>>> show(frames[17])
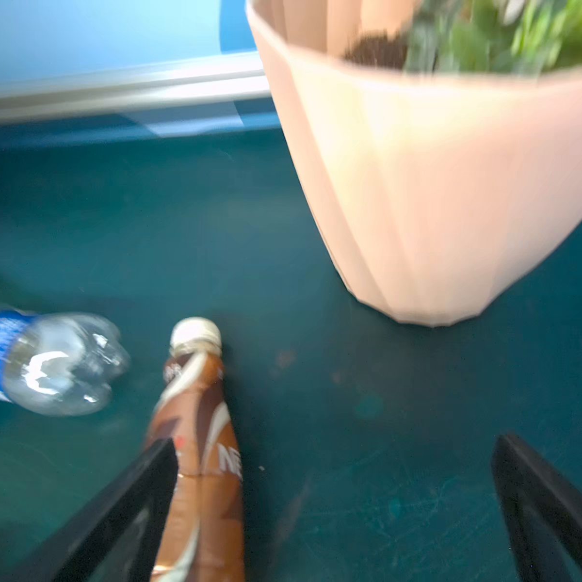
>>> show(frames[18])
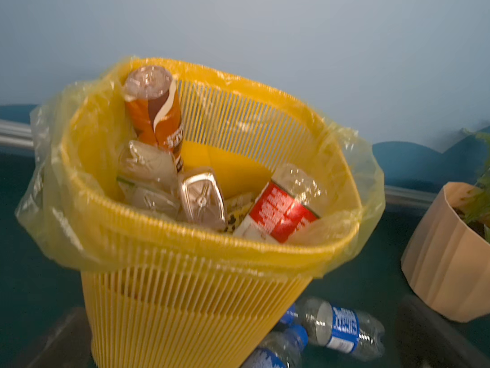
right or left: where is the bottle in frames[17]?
left
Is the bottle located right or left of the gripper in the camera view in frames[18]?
right
